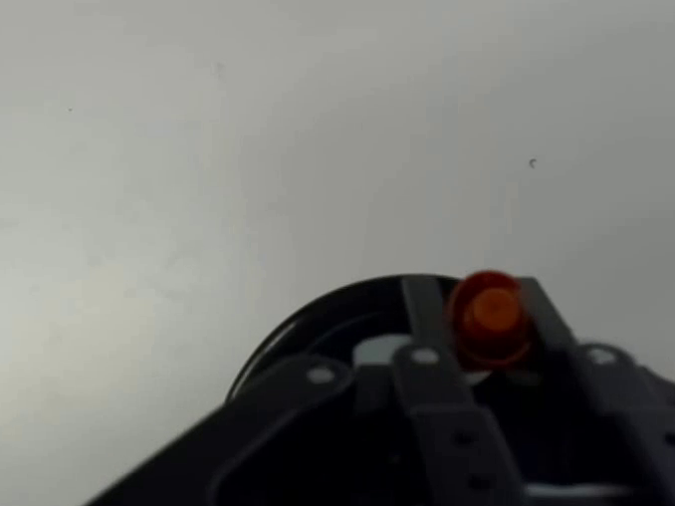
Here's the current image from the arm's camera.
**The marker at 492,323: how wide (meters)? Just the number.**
0.015

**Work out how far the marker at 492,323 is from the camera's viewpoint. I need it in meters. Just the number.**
0.143

